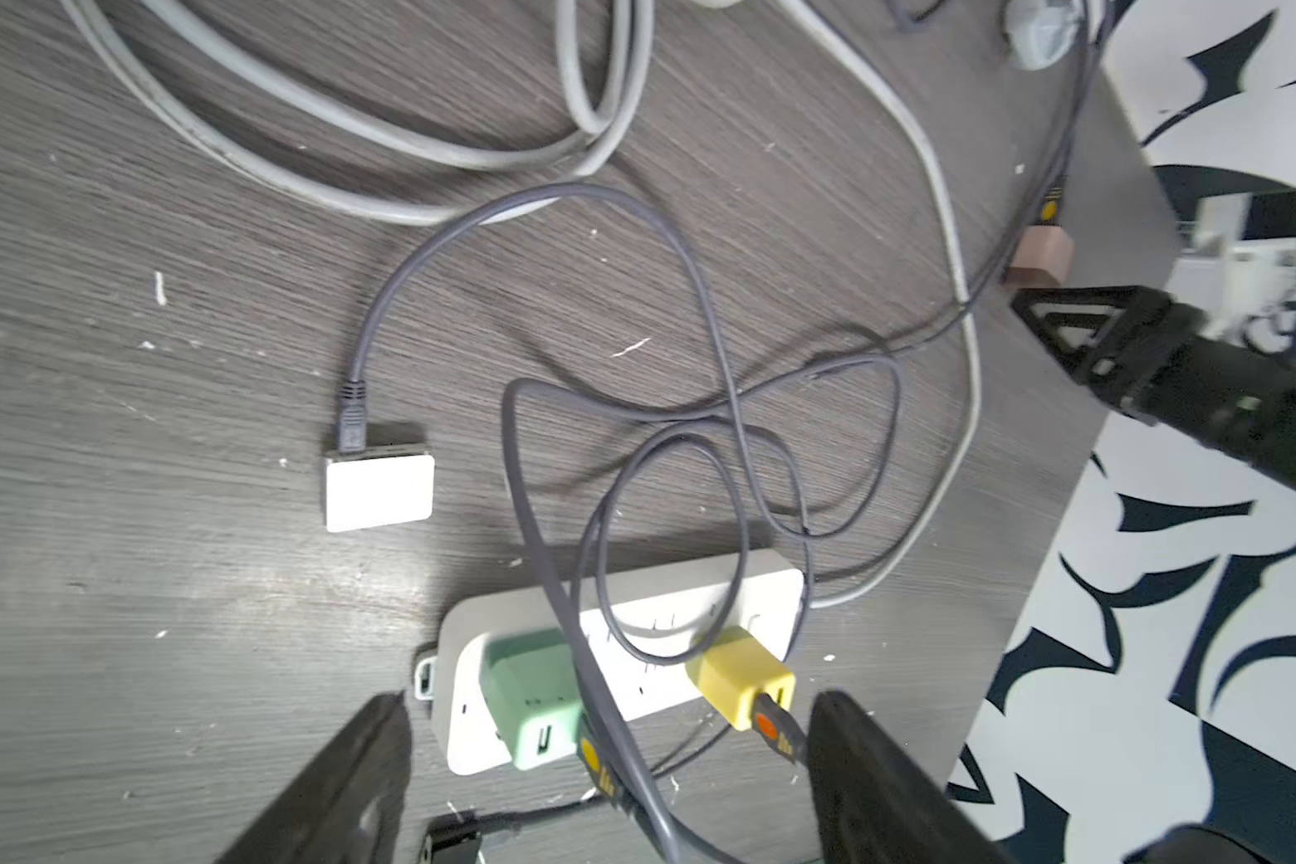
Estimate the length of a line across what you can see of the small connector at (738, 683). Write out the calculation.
True size ~ 4.2 cm
Edge pixels: (712, 706), (772, 655)
Size in pixels = sqrt((772 - 712)**2 + (706 - 655)**2) = 79 px
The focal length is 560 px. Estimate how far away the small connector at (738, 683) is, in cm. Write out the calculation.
Depth = focal length * true size / size in pixels = 560 * 4.2 / 79 = 29.8 cm
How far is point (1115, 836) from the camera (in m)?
0.63
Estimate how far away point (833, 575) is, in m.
0.43
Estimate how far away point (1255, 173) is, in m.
0.55
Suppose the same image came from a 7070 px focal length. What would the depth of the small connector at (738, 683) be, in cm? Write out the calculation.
Depth = focal length * true size / size in pixels = 7070 * 4.2 / 79 = 375.9 cm
